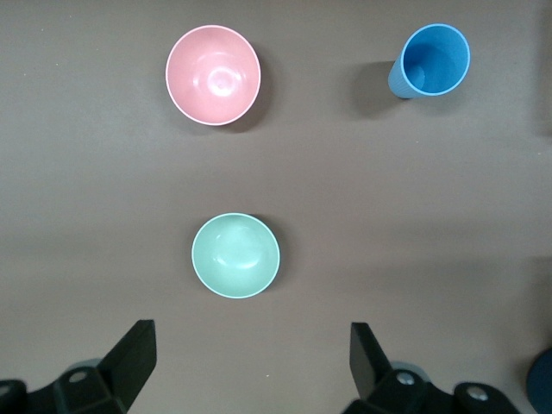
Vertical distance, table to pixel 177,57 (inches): 1.6
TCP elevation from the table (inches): 15.1
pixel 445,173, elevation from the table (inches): 0.0
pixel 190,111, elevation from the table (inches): 1.4
